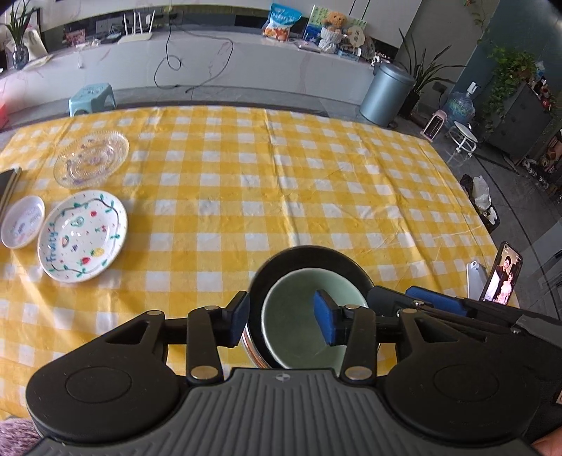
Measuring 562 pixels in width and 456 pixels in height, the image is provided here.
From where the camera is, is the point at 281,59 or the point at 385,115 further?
the point at 385,115

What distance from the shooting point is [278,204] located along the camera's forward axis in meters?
0.385

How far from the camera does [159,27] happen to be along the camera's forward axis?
1047mm

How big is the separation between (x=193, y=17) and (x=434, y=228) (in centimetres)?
168.6

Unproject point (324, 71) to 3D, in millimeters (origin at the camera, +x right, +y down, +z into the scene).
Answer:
(258, -1000, 1366)

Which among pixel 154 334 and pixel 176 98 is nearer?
pixel 154 334

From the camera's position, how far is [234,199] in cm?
37.2

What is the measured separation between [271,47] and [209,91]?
1.404 ft

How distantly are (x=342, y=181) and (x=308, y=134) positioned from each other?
13.7 centimetres

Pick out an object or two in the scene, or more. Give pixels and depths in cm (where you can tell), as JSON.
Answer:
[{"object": "yellow-and-white checked tablecloth", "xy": [281, 182], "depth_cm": 41.4}, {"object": "pale green ceramic bowl", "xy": [298, 336]}]

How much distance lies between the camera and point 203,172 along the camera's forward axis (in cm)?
38.8

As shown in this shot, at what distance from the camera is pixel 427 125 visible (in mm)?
1589

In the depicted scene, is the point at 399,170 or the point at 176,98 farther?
the point at 176,98

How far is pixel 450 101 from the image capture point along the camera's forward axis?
1769 mm

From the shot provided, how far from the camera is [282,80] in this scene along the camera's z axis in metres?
1.378

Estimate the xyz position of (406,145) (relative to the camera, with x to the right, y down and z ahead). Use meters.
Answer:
(0.334, -0.239, 0.616)

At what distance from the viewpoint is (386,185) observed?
1.571 ft

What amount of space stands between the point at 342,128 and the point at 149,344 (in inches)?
23.65
